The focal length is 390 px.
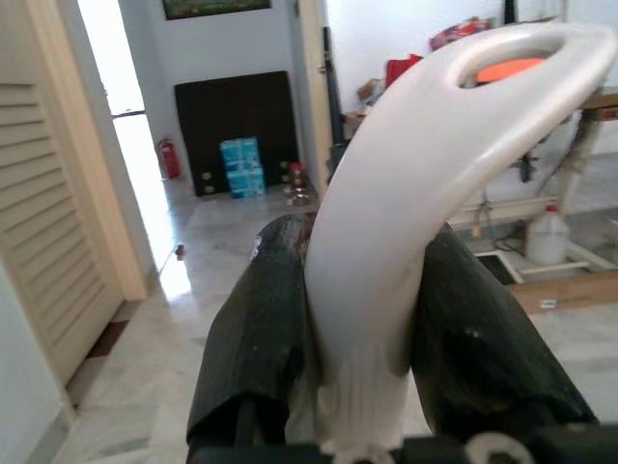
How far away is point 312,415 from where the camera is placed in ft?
0.212

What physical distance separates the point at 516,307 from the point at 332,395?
0.035 meters

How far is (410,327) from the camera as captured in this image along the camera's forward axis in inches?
2.67

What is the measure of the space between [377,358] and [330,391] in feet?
0.036

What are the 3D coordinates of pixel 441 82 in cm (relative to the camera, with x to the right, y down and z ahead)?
(2.3, -2.4, 6.5)

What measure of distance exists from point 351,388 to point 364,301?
0.066 ft

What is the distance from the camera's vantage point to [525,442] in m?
0.063

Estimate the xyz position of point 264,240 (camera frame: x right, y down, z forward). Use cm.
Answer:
(-0.8, 0.2, 7.6)

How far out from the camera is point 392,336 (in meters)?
0.066

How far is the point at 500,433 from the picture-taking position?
6.7cm

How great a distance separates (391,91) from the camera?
2.68 inches

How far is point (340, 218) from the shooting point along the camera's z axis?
2.49 inches

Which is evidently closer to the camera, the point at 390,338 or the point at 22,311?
the point at 390,338

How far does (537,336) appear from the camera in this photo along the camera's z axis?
0.062 meters

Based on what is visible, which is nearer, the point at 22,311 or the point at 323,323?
the point at 323,323

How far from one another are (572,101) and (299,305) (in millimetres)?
57

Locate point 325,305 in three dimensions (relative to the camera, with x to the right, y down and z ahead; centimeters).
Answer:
(0.3, 1.3, 6.5)

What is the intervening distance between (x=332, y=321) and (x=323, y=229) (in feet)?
0.050

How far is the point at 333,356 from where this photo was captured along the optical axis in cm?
6.8
